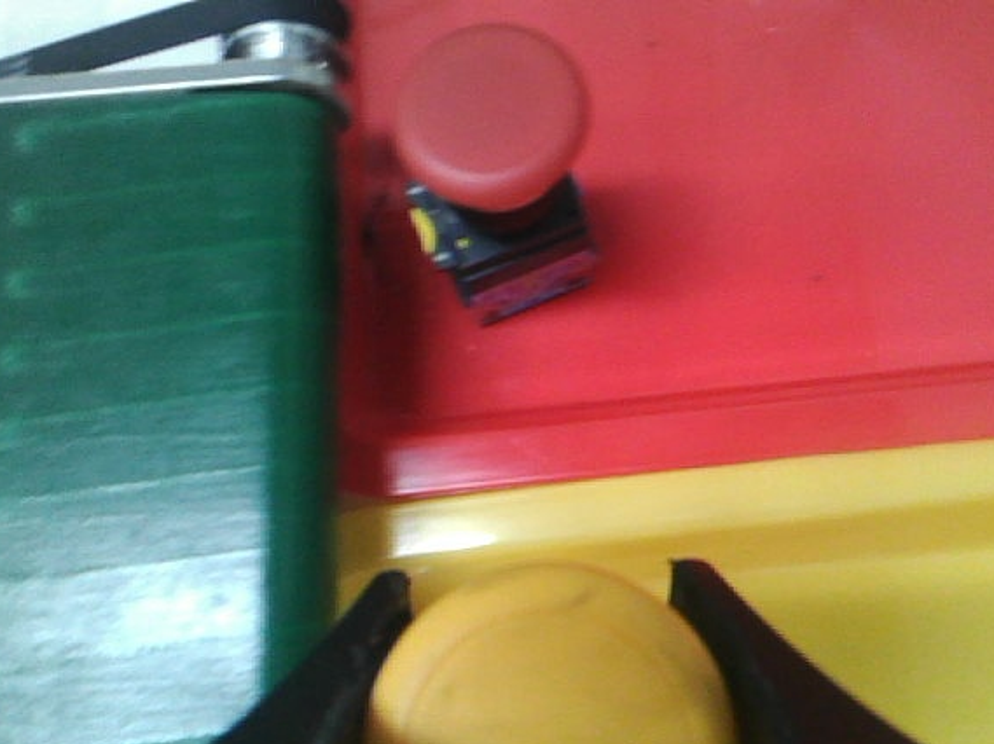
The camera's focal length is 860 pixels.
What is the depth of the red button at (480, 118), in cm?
16.8
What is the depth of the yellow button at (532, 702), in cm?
8.5
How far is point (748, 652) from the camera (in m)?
0.088
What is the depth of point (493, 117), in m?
0.168
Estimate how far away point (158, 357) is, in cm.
16.4
